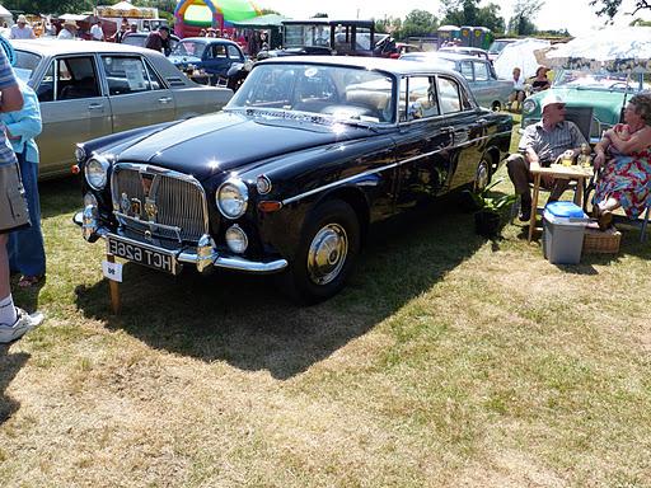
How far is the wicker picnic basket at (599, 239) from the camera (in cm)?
544.1
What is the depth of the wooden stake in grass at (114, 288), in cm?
396.0
